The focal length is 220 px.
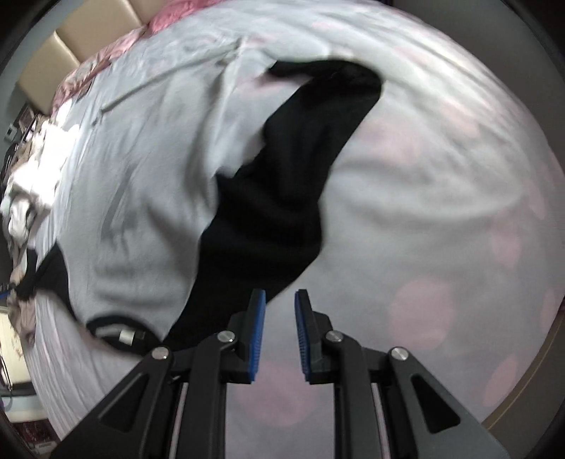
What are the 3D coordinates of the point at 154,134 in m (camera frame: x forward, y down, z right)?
(0.243, -0.143, -0.178)

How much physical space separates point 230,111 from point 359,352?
10.57 inches

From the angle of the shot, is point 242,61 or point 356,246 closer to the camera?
point 356,246

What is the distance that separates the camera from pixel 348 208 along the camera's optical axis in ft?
0.583

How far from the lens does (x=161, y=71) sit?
315 mm

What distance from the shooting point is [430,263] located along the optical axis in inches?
6.15

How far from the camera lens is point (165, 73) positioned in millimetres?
305

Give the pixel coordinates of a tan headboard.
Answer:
(53, 53)

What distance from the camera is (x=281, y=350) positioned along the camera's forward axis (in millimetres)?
158

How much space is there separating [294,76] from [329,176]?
0.554ft

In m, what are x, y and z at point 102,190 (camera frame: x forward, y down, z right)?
(0.237, -0.069, -0.265)

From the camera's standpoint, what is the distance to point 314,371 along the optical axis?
0.211ft

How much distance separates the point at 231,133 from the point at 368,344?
24.6 centimetres

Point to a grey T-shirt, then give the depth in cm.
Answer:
[148,177], 22.3 cm

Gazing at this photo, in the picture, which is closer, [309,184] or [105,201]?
[309,184]

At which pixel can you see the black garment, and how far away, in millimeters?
(283,212), 185 millimeters

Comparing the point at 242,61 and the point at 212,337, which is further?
the point at 242,61

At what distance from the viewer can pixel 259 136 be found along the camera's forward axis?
210mm

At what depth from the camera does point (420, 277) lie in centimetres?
15.5

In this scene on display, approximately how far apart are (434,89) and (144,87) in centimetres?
53.0
